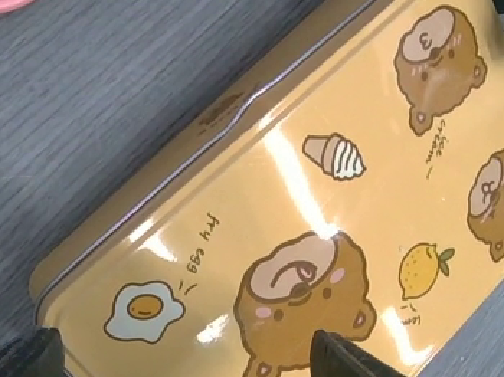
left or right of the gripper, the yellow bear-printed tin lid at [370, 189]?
right
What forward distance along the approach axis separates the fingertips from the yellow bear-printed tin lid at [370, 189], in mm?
58
